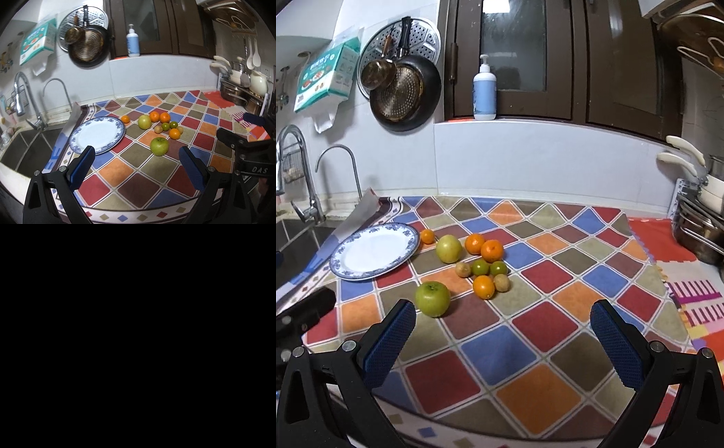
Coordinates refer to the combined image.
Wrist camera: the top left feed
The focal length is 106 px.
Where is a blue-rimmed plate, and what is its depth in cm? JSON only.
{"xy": [97, 134], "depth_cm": 37.1}
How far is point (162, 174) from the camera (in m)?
0.22
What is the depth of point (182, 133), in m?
0.33
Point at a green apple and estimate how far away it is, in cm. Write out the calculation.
Position in the image: (159, 144)
Edges: (149, 146), (169, 146)
Apparent size = 169 − 149 = 20 px
Physical size ≈ 5.0 cm
Distance from the camera = focal length × physical size / apparent size = 106 × 5.0 / 20 = 26.5 cm
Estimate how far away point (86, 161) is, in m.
0.09
